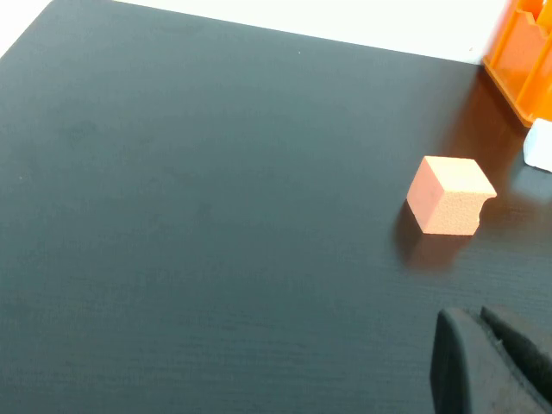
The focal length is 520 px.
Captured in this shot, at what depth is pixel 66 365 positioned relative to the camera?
0.230 metres

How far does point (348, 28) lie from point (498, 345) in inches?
20.28

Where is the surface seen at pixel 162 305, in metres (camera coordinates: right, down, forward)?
(-0.055, 0.046, 0.262)

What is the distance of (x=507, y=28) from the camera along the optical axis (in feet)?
1.740

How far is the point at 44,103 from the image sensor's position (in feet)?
1.242

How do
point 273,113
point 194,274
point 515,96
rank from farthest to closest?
point 515,96 > point 273,113 > point 194,274

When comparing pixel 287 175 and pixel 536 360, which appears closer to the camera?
pixel 536 360

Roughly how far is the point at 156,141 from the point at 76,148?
2.09 inches

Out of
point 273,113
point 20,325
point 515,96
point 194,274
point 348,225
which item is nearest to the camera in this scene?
point 20,325

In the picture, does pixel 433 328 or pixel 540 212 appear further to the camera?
pixel 540 212

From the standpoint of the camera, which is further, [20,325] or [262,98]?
[262,98]

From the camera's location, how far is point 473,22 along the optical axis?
55.4 centimetres

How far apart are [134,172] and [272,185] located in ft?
0.298

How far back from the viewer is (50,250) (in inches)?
10.90

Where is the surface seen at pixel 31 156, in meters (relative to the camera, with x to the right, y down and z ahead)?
(-0.152, -0.036, 0.332)

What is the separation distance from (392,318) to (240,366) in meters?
0.090

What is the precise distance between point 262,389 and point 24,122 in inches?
9.78

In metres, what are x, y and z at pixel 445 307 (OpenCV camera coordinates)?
(0.097, 0.053, 0.296)

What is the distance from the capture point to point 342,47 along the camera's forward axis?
1.809ft

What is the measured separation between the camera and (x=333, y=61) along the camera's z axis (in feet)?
1.709

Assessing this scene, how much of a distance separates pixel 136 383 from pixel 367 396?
4.14 inches

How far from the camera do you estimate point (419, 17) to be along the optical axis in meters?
0.550

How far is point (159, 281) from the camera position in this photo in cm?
27.4
